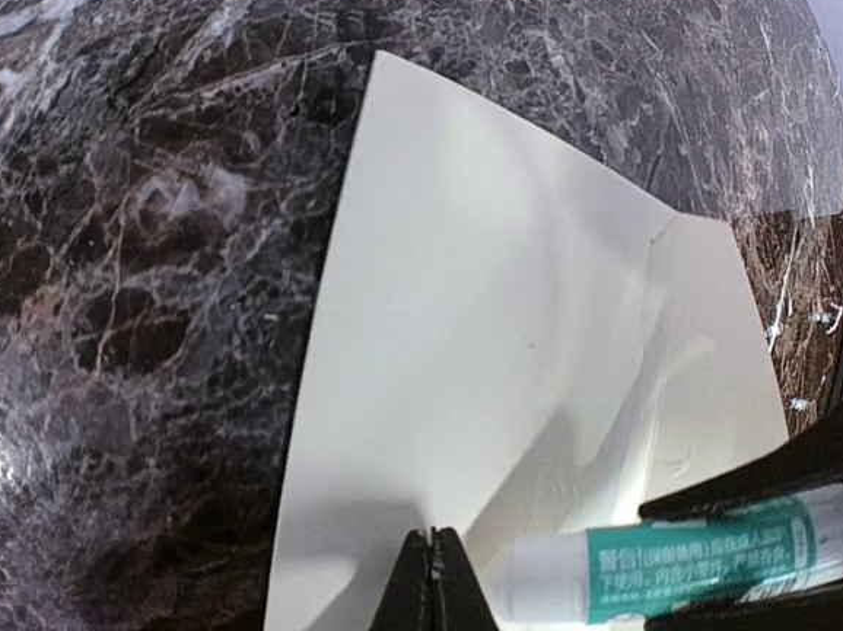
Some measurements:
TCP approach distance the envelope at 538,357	3 cm.
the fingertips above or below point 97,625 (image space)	Above.
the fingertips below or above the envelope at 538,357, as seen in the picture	Below.
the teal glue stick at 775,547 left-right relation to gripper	Right.
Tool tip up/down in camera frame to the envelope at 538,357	Up.
